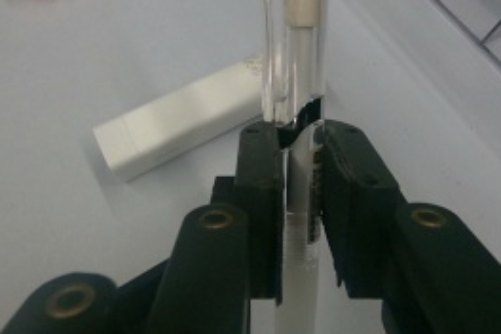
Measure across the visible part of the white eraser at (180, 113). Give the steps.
True span ≈ 2.2 cm
Edges: (171, 93), (195, 145)
Span in pixels = √((195 − 171)² + (145 − 93)²) = 57 px
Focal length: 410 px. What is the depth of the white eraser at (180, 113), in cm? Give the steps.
Depth = focal length × true span ÷ span in pixels = 410 × 2.2 ÷ 57 = 15.8 cm
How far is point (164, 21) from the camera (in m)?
0.198
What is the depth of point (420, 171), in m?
0.174
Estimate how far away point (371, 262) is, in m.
0.075
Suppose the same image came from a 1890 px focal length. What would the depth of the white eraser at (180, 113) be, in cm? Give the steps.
Depth = focal length × true span ÷ span in pixels = 1890 × 2.2 ÷ 57 = 72.9 cm
